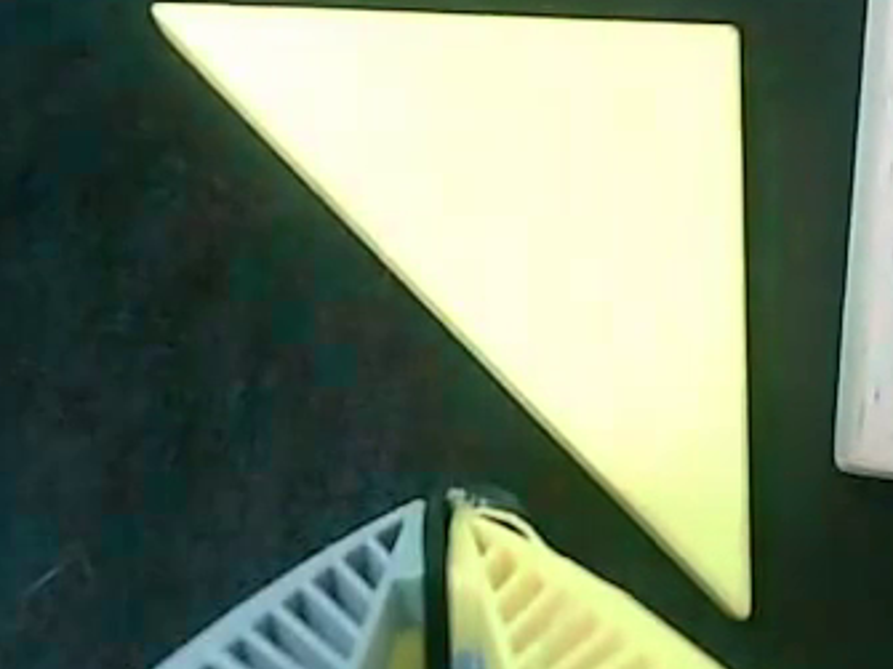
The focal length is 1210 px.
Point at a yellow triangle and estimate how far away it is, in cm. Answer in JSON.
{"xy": [555, 214], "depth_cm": 14.2}
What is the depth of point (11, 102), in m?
0.14
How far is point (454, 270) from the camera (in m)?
0.14
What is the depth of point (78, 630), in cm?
13.6
